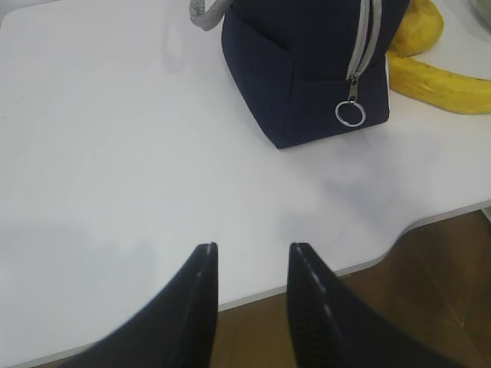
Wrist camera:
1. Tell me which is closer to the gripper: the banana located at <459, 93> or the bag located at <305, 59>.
bag
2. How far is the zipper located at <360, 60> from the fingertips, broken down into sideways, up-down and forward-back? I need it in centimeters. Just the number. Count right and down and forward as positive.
10.1, -4.6, 26.0
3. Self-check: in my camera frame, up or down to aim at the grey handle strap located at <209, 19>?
up
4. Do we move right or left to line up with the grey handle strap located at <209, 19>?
left
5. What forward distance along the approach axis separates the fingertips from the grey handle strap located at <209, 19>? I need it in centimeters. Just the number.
30.9
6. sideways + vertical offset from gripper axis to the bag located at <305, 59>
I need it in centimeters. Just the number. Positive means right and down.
4.9, -4.8
